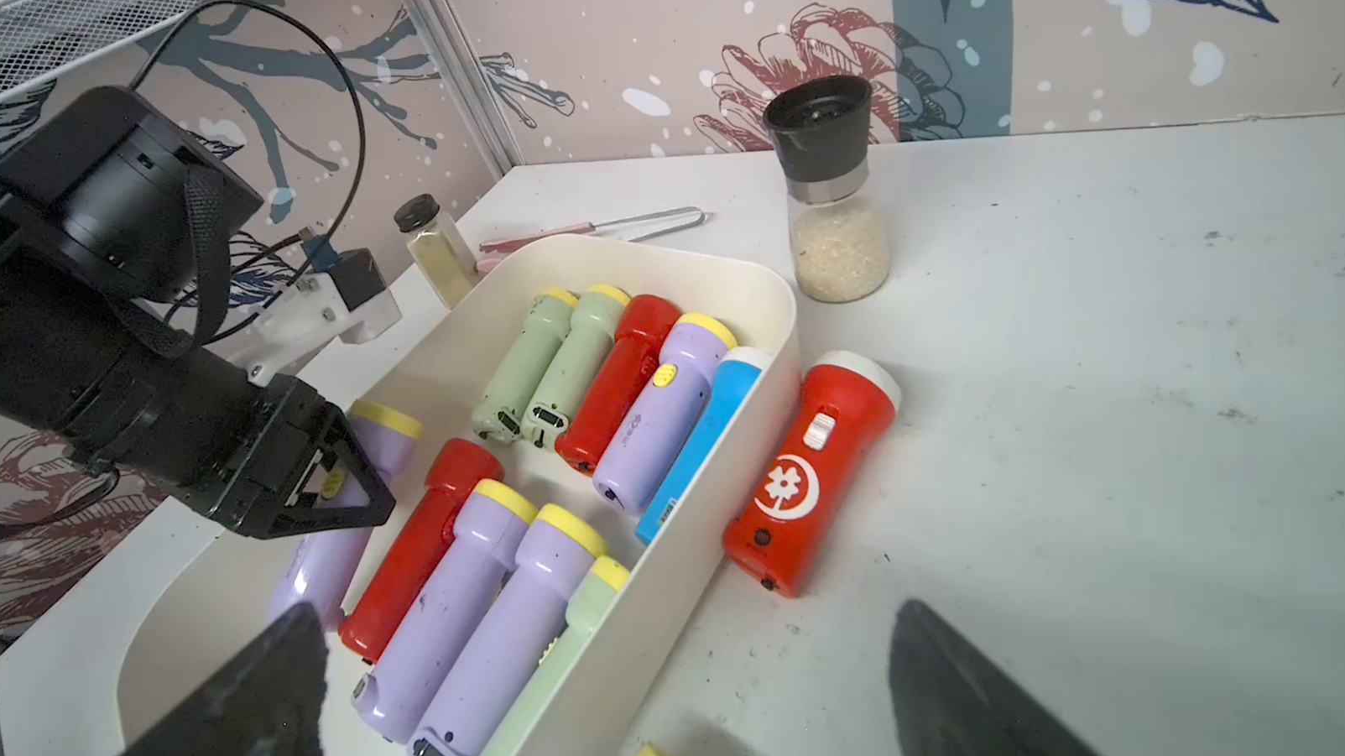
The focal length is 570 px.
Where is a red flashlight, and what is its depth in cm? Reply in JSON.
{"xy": [811, 474], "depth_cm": 27.4}
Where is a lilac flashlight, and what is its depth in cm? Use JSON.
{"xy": [318, 573], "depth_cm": 32.6}
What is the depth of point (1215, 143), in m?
0.37
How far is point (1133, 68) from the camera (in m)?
0.42
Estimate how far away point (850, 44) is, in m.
0.52
